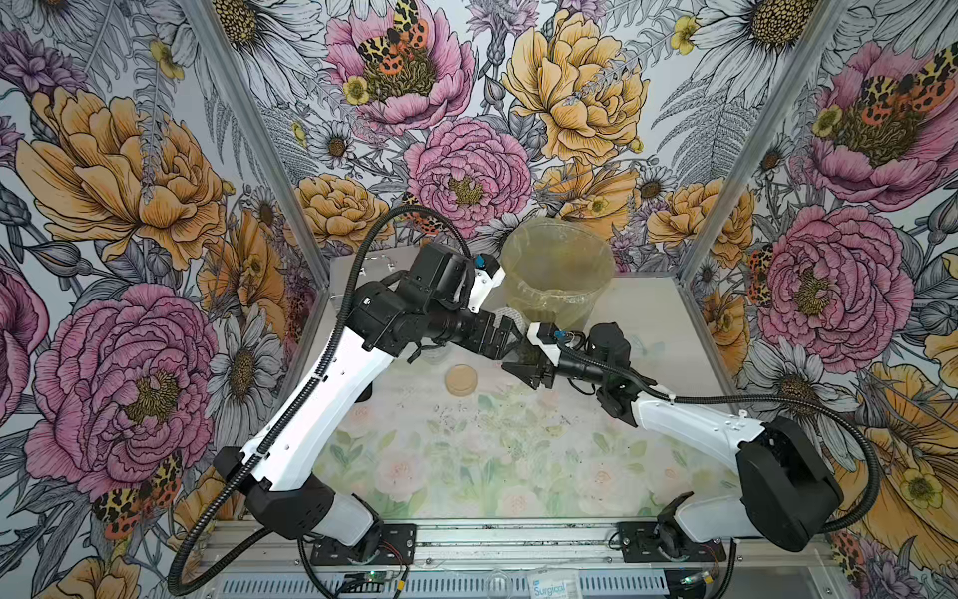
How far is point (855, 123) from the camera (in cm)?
69.5
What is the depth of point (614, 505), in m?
0.805
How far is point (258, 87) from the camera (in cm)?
83.6
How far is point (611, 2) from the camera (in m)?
0.739
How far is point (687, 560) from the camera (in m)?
0.732
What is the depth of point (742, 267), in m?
1.007
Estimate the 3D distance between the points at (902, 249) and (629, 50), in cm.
61.5
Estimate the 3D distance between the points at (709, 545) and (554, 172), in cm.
90.5
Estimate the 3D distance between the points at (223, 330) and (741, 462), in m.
0.948
